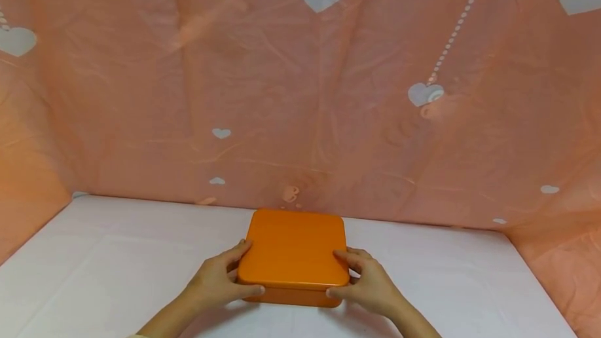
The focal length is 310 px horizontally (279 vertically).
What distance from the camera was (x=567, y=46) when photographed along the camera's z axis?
0.40 metres

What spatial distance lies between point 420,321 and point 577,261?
0.38m

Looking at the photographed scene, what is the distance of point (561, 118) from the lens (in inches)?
18.13

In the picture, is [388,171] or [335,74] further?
[388,171]

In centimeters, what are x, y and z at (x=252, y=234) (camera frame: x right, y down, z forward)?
(-8.8, 13.5, 57.8)

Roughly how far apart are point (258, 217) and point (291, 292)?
17.6cm

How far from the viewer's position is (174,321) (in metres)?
0.41

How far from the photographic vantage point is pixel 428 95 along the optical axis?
1.647 ft

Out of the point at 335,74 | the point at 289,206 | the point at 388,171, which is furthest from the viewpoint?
the point at 289,206

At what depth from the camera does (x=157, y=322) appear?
40.5cm

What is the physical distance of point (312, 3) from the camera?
1.307ft

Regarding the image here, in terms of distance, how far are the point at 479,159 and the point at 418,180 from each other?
0.396ft

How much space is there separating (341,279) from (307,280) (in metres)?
0.06

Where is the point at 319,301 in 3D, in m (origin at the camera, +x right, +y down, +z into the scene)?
(0.033, 0.248, 0.527)

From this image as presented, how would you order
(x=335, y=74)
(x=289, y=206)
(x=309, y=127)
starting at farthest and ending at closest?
(x=289, y=206) > (x=309, y=127) > (x=335, y=74)

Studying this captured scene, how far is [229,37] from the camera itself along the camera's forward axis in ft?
1.43

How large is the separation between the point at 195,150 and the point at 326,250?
0.32 meters

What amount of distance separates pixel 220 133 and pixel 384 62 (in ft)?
1.01

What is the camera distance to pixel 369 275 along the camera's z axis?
472 millimetres

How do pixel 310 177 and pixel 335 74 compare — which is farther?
pixel 310 177

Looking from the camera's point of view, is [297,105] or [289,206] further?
[289,206]

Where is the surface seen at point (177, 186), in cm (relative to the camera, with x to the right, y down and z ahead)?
(-26.4, 4.2, 68.3)

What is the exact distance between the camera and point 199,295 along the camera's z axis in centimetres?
43.3
